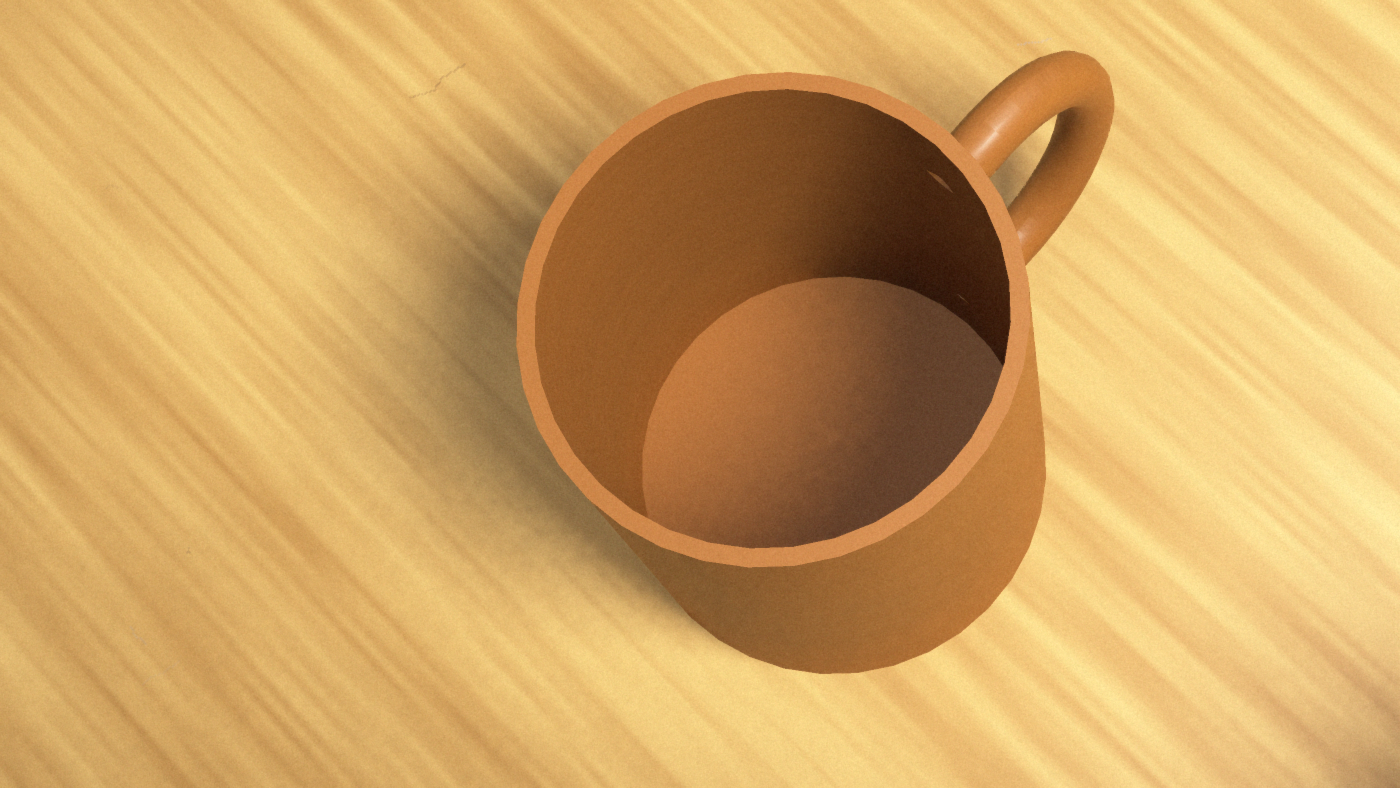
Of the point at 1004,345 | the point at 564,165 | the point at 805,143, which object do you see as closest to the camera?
the point at 805,143

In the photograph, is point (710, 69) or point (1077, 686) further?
point (710, 69)

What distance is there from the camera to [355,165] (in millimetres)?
538

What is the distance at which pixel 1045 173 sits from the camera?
0.47m

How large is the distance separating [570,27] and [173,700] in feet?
0.53

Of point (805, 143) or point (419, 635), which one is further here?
point (419, 635)

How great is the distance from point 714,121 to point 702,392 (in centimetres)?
9.4

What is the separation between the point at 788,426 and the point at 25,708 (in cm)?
16.5

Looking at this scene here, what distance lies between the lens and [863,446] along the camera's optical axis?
1.642ft

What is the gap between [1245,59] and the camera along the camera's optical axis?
514mm

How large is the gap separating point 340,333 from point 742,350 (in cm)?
8.5

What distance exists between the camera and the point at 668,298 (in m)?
0.48

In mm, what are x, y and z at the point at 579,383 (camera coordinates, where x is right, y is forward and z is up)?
(-21, 446, 2)

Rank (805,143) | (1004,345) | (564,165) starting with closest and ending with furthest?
(805,143) < (1004,345) < (564,165)

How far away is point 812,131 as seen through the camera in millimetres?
433

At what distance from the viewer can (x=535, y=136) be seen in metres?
0.53

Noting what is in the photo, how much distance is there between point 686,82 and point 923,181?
10.9 centimetres

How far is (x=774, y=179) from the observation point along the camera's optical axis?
0.46 m

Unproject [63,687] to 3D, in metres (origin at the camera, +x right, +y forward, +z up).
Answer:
(-0.129, 0.517, -0.059)

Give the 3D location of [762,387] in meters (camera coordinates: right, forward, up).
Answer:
(0.012, 0.507, 0.001)

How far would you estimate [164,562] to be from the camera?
0.52 m

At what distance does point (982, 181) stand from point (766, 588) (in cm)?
7.4
